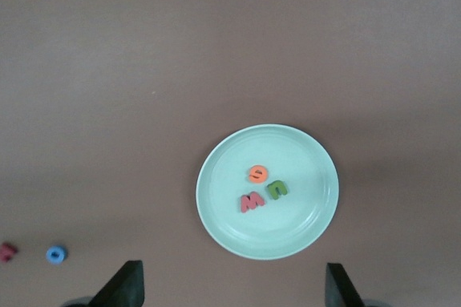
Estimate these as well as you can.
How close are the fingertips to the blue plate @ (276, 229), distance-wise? 12.1 inches.
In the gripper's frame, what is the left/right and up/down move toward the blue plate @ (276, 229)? 1.6 inches to the right, 3.3 inches down.
